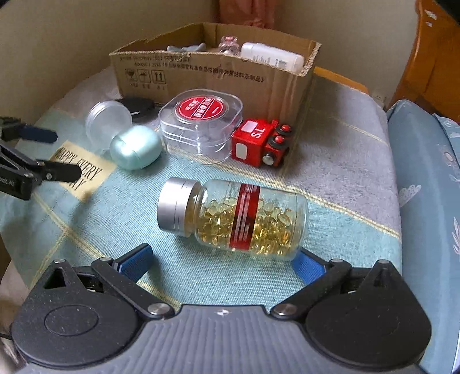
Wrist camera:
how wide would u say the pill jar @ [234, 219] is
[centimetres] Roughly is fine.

4 centimetres

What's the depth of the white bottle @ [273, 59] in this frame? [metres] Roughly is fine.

0.25 metres

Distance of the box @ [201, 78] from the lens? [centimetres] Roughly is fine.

20 centimetres

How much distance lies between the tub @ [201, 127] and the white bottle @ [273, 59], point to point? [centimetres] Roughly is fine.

17 centimetres

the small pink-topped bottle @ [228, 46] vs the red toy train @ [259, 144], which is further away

the small pink-topped bottle

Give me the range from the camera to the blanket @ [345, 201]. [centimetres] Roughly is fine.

18 centimetres

